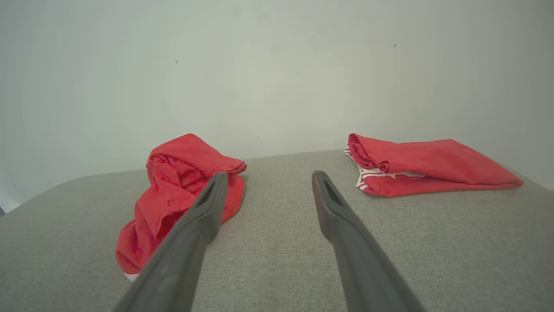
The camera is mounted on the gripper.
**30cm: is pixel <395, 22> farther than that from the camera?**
yes

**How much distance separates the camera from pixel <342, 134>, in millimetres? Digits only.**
619

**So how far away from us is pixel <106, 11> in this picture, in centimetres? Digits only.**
54

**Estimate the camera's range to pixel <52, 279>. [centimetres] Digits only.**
25

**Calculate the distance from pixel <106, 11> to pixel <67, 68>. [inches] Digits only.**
9

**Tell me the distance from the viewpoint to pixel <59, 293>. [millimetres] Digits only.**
229

